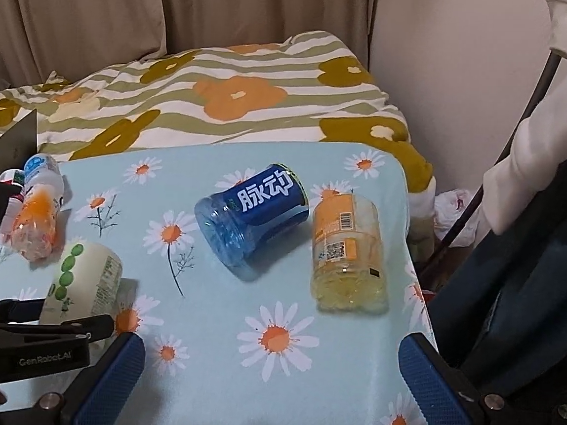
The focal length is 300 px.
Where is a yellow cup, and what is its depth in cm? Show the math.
Location: (347, 254)
Endpoints: (312, 252), (382, 252)
Span in the image = 382 - 312 = 70 px
Real span: about 5.4 cm
Depth = focal length * real span / span in the image = 300 * 5.4 / 70 = 23.1 cm
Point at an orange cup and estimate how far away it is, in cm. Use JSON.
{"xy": [35, 225], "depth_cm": 26.5}
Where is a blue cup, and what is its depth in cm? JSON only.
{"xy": [254, 220], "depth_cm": 24.5}
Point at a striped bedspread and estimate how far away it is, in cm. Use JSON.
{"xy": [218, 95], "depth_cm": 84.3}
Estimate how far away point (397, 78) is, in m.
0.97
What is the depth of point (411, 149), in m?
0.50
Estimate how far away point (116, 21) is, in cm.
102.8
